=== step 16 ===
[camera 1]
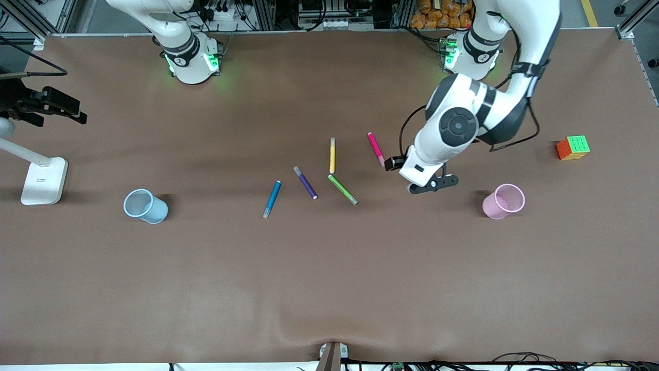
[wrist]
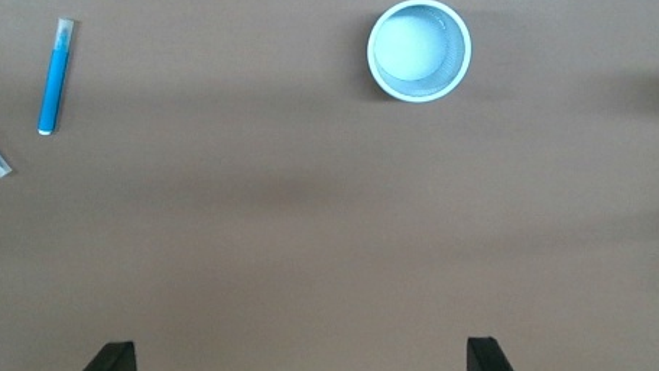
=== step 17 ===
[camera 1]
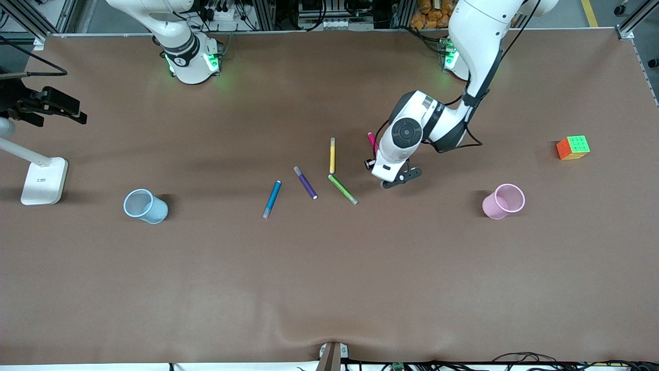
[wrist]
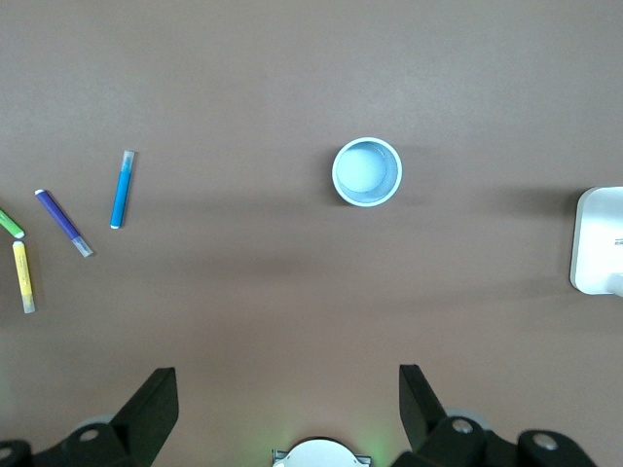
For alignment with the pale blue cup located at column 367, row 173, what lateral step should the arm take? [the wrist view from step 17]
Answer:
My estimate is 9.7 cm to the right.
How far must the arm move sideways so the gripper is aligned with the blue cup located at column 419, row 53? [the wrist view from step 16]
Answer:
It's 9.7 cm to the right.
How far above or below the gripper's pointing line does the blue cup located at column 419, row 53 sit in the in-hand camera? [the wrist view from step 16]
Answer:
10.5 cm up.
